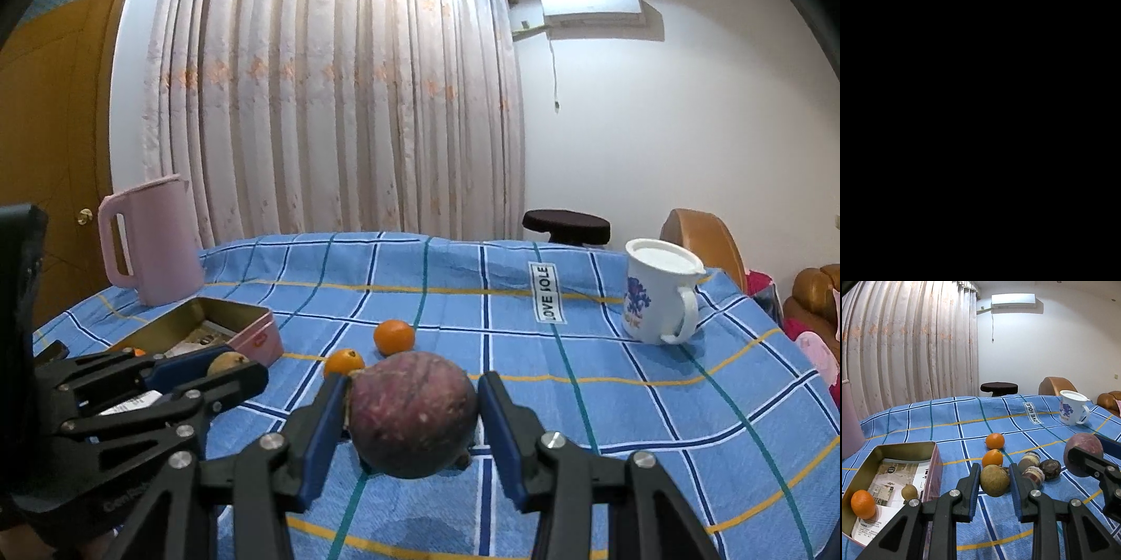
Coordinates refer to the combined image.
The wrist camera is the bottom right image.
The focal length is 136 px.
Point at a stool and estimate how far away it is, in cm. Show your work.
Pixel: (999, 388)
Edges: (980, 390), (1018, 388)
Size in pixels = √((1018 − 980)² + (390 − 388)²) = 38 px
True size ≈ 59.6 cm
Distance = focal length × true size / size in pixels = 136 × 59.6 / 38 = 213.3 cm
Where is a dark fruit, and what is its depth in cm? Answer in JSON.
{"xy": [1050, 469], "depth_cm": 19.7}
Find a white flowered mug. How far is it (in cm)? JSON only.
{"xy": [1072, 407], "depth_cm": 36.0}
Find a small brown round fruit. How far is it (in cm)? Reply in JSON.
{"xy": [994, 480], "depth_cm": 10.3}
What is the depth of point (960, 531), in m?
0.13
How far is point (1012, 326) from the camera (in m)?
1.95
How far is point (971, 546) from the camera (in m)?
0.11
